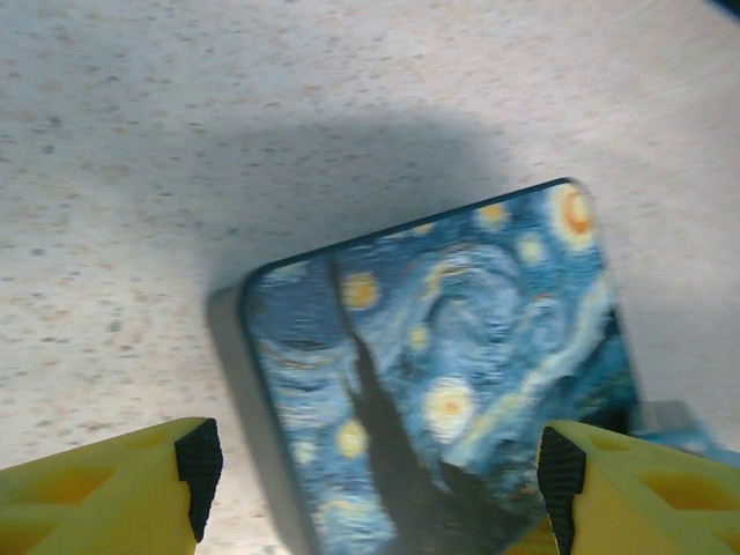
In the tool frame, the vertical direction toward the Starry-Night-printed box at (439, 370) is down.
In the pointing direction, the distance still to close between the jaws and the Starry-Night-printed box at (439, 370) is 61 millimeters.
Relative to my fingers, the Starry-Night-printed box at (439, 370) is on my right.
